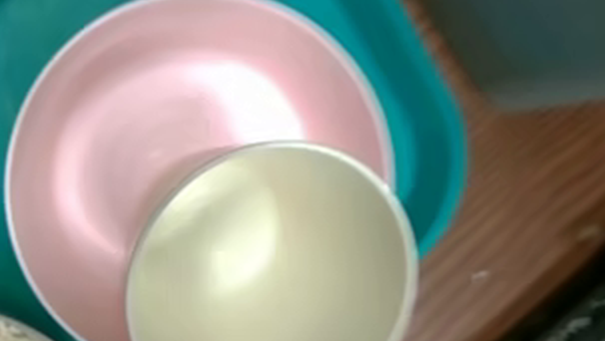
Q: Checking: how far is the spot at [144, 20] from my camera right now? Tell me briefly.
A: 0.208 metres, roughly.
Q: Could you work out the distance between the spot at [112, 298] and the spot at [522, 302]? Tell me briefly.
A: Roughly 0.185 metres.
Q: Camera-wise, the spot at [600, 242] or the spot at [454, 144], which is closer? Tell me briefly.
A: The spot at [454, 144] sits closer.
